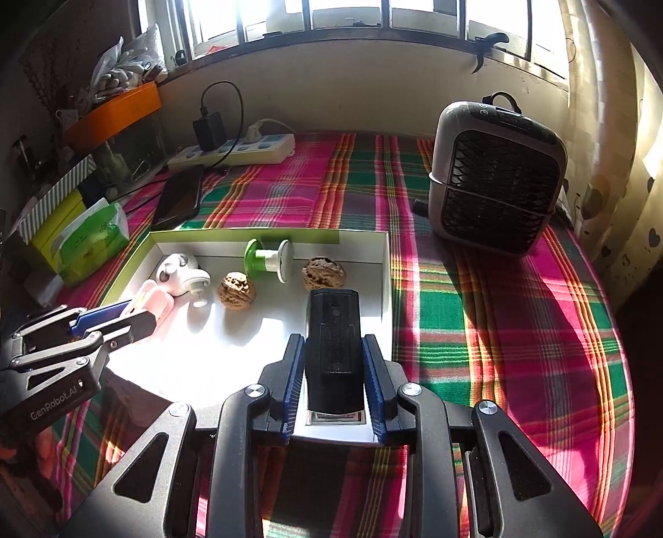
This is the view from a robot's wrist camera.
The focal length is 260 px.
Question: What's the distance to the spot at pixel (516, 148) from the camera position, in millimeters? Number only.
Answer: 132

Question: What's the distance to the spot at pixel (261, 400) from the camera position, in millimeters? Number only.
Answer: 74

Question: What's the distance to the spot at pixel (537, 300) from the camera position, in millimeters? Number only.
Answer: 176

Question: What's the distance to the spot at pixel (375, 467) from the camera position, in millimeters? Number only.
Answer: 117

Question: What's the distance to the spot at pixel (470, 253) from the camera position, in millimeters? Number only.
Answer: 215

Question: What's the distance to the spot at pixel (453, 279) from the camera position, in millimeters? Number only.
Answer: 200

